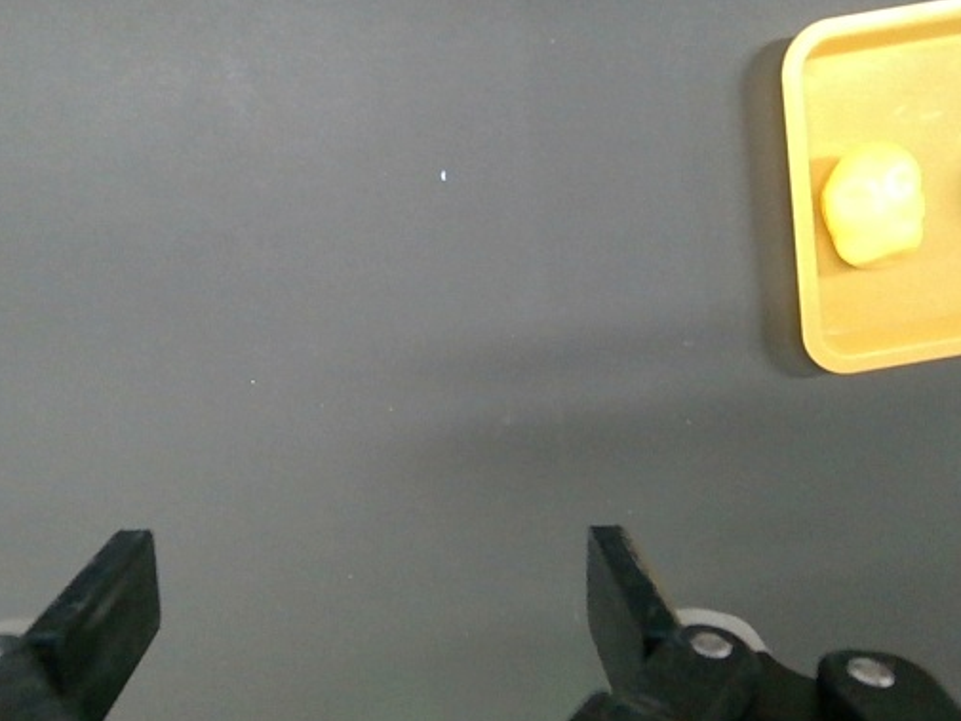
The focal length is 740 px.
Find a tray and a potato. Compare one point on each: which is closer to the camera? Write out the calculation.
Tray: pixel (872, 343), depth ≈ 56.4 cm
Potato: pixel (872, 202), depth ≈ 51.1 cm
Compare the depths: 51.1 < 56.4
Closer: potato
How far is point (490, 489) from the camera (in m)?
0.580
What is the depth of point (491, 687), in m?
0.602
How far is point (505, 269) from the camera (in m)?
0.558
